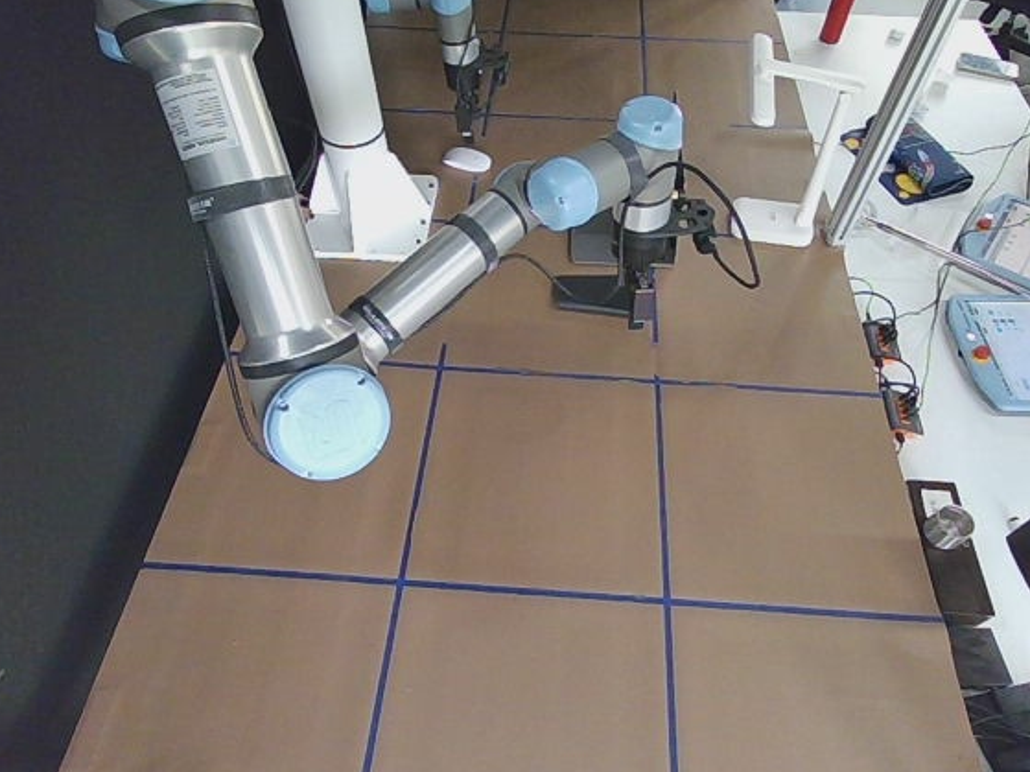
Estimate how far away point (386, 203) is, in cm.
137.4
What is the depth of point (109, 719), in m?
0.917
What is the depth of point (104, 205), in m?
0.998
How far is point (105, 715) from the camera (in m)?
0.919
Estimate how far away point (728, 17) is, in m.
2.001
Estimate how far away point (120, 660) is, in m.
0.960
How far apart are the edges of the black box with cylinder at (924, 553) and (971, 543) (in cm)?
9.4
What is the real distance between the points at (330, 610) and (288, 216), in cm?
62.1
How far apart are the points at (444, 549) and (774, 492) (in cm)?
54.2
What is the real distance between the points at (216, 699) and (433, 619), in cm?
30.9
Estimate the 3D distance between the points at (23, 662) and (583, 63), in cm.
178.5
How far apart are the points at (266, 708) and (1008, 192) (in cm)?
195.6
